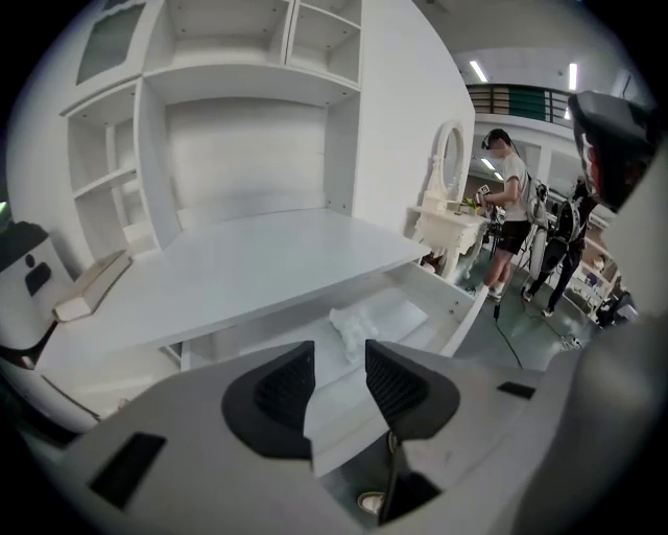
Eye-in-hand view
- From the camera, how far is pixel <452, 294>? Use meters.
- 0.349m
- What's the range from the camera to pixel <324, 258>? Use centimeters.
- 32.6cm
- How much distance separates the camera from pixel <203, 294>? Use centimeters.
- 20.6cm
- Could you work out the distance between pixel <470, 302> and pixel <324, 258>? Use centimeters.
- 36.8cm
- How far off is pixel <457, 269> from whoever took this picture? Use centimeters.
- 189.4cm
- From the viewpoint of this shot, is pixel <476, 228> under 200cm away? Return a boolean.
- true
